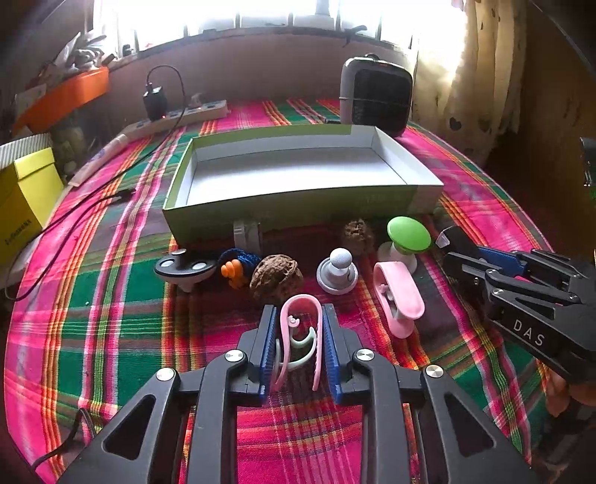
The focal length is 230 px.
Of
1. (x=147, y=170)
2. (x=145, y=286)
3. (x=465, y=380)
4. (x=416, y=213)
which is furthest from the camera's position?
(x=147, y=170)

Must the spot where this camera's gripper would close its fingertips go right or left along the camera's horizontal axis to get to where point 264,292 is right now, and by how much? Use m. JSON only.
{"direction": "left", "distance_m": 0.018}

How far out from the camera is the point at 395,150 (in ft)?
0.79

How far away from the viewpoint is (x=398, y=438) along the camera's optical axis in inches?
1.50

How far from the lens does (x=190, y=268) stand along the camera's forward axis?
0.423 ft

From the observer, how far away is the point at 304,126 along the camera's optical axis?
253 mm

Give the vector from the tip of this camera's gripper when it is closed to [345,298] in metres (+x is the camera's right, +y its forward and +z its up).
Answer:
(0.031, 0.013, 0.006)

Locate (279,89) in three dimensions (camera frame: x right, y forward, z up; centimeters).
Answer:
(-5.0, 50.4, 44.1)

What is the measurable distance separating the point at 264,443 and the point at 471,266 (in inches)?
6.63

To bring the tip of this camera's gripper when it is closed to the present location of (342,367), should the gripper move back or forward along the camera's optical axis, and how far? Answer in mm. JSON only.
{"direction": "back", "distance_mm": 61}

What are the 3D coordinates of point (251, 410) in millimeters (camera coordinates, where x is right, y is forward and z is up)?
(-24, 98, -82)

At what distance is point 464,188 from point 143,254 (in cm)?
38.3

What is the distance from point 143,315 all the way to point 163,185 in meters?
0.16

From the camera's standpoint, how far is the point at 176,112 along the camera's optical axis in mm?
375

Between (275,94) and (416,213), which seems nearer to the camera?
(416,213)

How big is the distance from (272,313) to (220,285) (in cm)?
5.6

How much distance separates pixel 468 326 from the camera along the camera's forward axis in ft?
0.42

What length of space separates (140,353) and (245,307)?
7.8cm

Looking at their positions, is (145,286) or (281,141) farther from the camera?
(281,141)

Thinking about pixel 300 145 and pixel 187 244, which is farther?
pixel 300 145

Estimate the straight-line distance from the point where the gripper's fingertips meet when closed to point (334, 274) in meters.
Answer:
0.03

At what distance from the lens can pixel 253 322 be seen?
13.1 centimetres

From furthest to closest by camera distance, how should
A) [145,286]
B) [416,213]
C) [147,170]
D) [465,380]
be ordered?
1. [147,170]
2. [416,213]
3. [145,286]
4. [465,380]

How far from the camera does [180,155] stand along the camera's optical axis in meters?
0.27

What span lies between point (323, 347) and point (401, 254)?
0.09 meters

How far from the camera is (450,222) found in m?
0.20

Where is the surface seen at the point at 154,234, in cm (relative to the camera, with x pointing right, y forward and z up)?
(-12.7, 17.4, 1.7)
